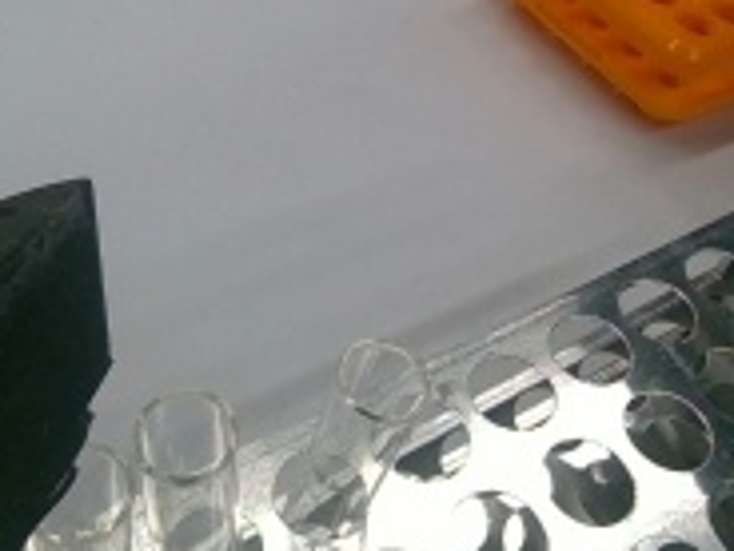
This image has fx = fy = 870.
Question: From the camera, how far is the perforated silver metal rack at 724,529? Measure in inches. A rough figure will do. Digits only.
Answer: 7

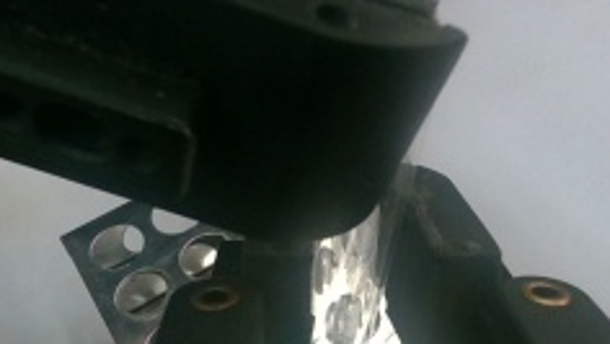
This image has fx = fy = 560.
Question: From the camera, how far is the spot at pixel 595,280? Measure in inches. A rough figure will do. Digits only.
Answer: 10

